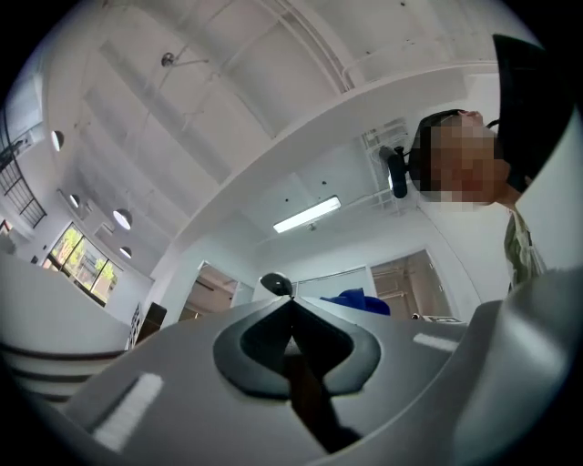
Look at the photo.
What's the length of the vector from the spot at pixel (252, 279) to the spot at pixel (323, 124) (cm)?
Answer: 329.0 cm
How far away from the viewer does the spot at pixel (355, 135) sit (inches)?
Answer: 25.7 in
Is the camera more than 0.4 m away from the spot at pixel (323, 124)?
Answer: yes
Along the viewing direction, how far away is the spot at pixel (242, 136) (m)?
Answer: 1.889 m
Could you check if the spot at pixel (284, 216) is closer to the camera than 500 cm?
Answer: yes
